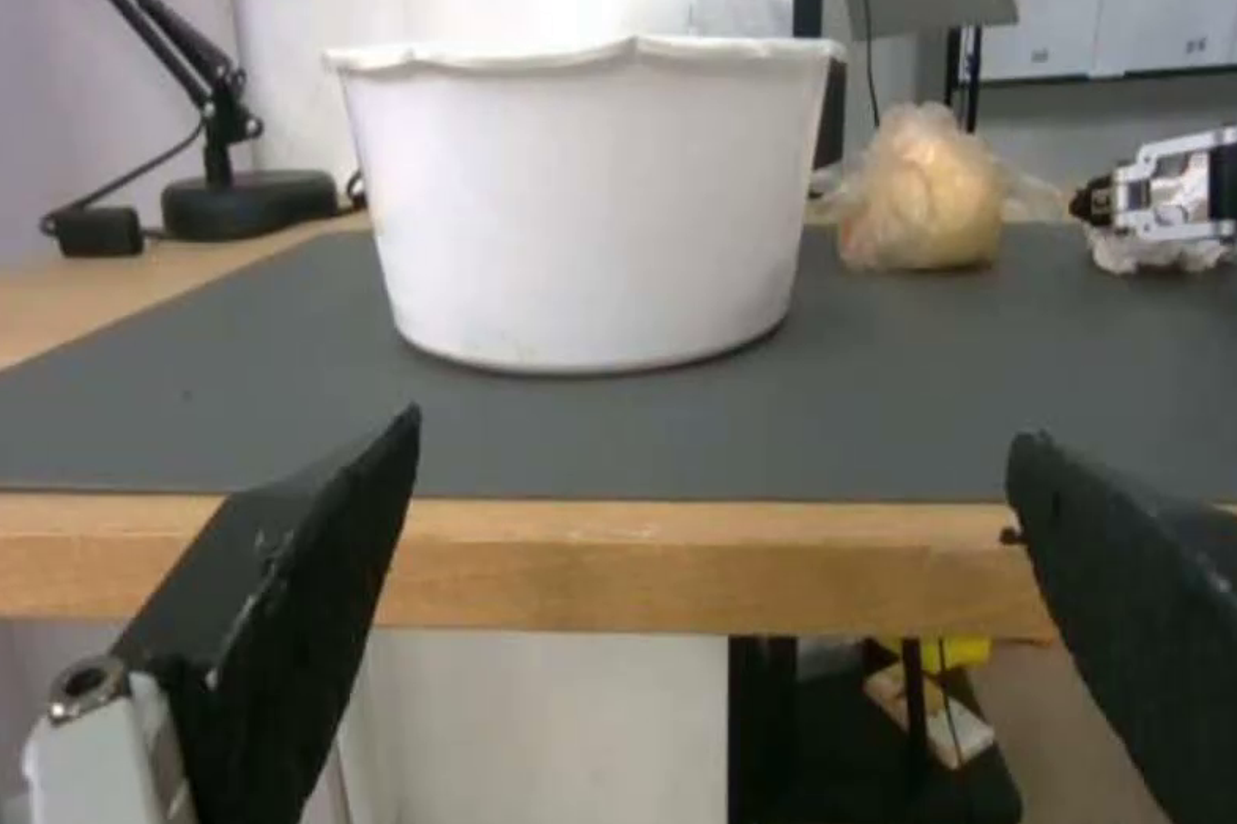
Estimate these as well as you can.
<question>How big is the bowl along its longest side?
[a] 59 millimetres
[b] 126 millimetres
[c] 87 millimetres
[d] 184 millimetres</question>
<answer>d</answer>
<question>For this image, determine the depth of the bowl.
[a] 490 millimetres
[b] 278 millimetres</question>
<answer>b</answer>
